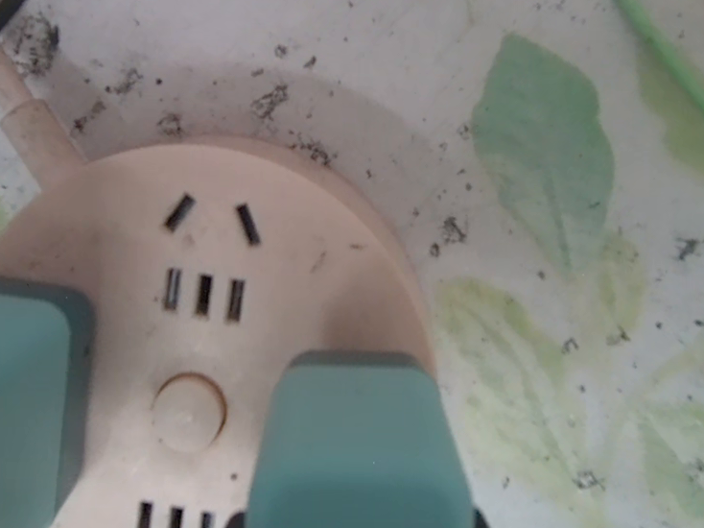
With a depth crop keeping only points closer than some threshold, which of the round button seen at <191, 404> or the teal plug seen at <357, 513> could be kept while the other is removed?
the teal plug
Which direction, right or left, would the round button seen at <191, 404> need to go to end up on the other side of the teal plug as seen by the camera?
right
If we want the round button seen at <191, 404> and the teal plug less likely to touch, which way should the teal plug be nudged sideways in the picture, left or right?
right
